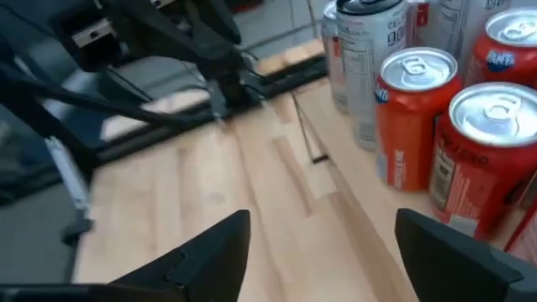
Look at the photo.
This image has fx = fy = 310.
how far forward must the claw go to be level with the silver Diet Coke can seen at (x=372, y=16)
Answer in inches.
approx. 6.5 in
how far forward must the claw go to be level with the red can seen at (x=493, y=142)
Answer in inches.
approx. 2.7 in
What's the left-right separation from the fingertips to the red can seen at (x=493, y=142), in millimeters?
right by 99 mm
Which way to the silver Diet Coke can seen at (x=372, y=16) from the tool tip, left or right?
right
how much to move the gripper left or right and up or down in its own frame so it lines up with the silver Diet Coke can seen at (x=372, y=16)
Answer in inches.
right by 1.8 in, then up by 3.2 in
